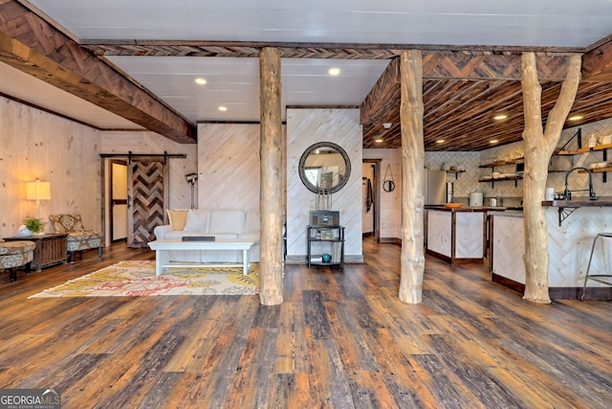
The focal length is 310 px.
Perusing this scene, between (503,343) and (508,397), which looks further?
(503,343)

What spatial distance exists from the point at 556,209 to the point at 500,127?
3246 millimetres

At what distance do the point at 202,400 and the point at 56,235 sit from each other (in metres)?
5.20

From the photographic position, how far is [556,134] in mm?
3508

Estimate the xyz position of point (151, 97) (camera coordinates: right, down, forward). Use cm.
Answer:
(-257, -178, 518)

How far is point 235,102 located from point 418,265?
162 inches

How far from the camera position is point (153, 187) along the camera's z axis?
786 cm

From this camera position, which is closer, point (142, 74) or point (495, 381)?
point (495, 381)

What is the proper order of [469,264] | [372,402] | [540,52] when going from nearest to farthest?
[372,402] < [540,52] < [469,264]

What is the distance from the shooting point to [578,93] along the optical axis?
4250 millimetres

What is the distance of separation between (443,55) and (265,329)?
3.53 metres

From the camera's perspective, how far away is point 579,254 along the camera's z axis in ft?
11.7

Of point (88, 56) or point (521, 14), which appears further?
point (88, 56)

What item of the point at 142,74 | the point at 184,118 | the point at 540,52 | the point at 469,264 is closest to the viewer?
the point at 540,52

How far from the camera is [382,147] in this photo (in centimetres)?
863

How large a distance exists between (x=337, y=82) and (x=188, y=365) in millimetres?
3980

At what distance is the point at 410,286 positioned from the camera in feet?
11.3

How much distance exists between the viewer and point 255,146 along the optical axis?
22.8ft

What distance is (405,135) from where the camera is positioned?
3.51 meters

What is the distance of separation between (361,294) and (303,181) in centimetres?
258

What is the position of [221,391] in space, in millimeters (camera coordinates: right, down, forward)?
(-500, 1102, 1836)

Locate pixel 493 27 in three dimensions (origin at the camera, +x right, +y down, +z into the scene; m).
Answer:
(1.88, -1.77, 3.11)

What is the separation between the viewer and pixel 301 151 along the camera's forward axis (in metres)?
5.70
